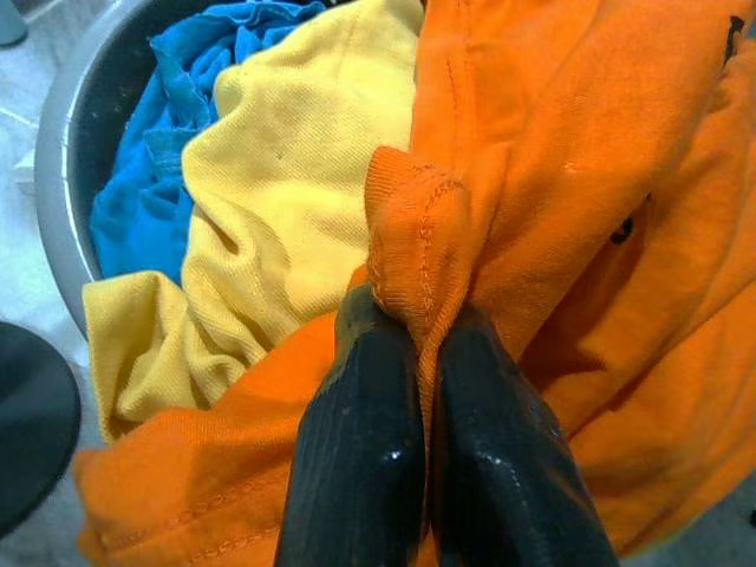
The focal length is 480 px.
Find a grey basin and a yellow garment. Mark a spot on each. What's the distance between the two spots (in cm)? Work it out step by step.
Grey basin: pixel (52, 155), depth ≈ 20.2 cm
Yellow garment: pixel (272, 226), depth ≈ 16.2 cm
Difference across the image ≈ 10.7 cm
Depth difference = 20.2 - 16.2 = 4.0 cm
Distance = sqrt(difference across the image^2 + depth difference^2) = sqrt(10.7^2 + 4.0^2) = 11.4 cm
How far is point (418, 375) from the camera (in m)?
0.068
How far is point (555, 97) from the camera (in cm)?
10.7
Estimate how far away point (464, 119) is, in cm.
15.2
